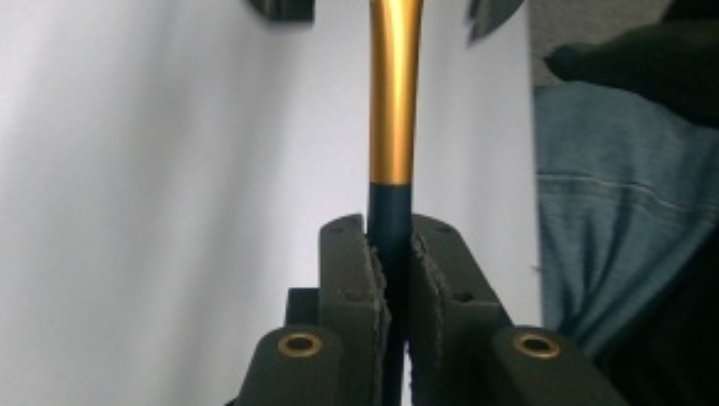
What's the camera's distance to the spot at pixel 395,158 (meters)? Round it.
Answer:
The depth is 0.09 meters.
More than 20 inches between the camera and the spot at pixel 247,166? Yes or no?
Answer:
No.
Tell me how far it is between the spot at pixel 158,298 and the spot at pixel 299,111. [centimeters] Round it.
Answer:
9 centimeters
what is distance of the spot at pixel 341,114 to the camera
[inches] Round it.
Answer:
Estimated at 9 inches.
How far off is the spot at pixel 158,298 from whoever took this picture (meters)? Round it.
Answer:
That's 0.19 meters.
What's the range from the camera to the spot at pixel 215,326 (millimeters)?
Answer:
Roughly 187 millimeters.
